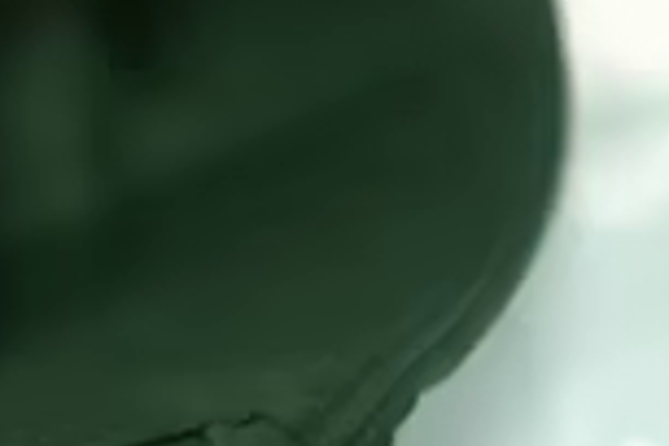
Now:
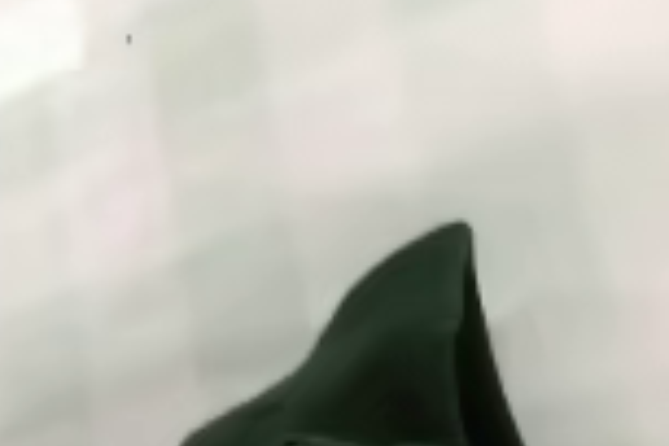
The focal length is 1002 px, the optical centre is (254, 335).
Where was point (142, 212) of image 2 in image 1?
out of view
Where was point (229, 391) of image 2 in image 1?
out of view
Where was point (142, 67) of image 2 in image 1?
out of view
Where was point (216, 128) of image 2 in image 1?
out of view
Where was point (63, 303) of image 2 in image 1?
out of view
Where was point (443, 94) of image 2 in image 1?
out of view
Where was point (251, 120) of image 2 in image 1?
out of view
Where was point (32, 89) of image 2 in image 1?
out of view
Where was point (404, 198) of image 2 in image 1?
out of view
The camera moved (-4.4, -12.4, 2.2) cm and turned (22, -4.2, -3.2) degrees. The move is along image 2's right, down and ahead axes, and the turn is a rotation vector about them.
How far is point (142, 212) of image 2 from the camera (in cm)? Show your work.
In image 1: out of view, so can't triangulate
Estimated depth ≈ 30.3 cm
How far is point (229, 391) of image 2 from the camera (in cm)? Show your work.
In image 1: out of view, so can't triangulate
Estimated depth ≈ 28.1 cm
